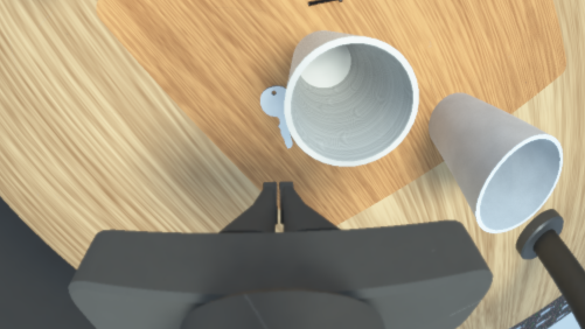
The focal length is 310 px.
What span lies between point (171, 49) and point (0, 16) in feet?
0.621

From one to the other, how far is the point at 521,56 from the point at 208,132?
0.988ft

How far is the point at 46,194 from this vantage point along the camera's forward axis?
0.276m

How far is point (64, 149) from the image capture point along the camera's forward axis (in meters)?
0.248

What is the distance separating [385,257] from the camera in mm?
87

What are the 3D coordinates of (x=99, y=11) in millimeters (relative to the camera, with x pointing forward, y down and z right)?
(185, -120, -150)

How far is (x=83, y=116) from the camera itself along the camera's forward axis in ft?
0.760

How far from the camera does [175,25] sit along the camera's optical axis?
0.656ft

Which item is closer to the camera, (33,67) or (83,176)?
(33,67)

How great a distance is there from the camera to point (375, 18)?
0.679ft

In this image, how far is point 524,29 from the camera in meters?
0.210

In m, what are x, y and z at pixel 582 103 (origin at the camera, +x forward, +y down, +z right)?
(0.253, -0.070, 0.358)

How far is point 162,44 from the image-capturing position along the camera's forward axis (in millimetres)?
207

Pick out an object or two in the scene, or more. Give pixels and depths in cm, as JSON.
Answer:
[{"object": "bolt", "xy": [326, 0], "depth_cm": 19.5}, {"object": "key", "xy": [277, 109], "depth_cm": 23.9}, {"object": "cup", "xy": [349, 98], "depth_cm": 20.7}]

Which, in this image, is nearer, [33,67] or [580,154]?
[33,67]

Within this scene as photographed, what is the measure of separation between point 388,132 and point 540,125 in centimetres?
25.2

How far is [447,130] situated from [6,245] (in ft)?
1.847
